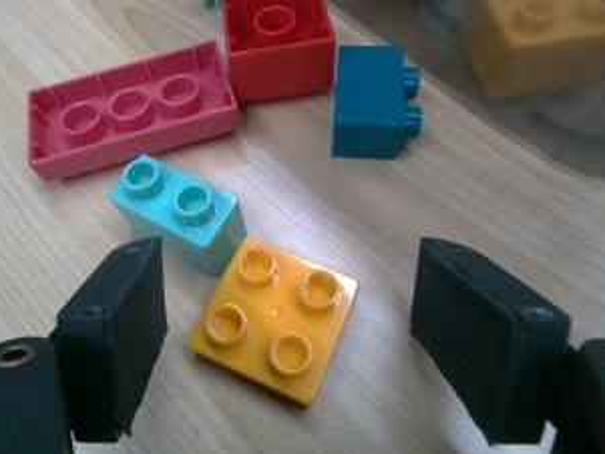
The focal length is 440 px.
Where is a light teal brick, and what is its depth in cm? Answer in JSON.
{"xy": [181, 213], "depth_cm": 10.3}
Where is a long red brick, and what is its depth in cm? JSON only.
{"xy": [131, 115], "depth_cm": 13.2}
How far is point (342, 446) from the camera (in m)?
0.097
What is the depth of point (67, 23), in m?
0.178
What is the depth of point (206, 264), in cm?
11.4
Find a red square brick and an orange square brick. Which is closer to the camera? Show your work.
Red square brick: at (278, 45), depth ≈ 13.3 cm
Orange square brick: at (276, 318), depth ≈ 10.2 cm
Compare the depths: 10.2 < 13.3
Closer: orange square brick
